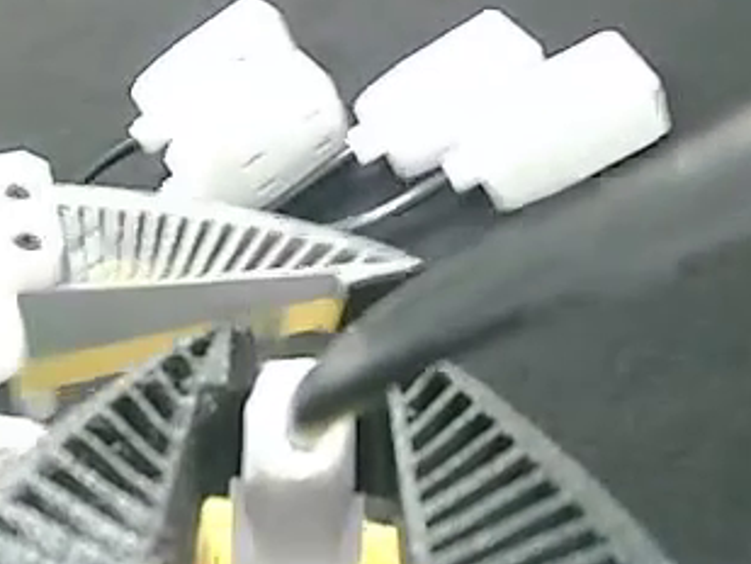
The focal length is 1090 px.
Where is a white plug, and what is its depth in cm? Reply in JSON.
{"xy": [295, 499], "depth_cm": 11.9}
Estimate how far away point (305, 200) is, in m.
0.313
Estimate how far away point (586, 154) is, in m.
0.279
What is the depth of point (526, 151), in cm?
27.8
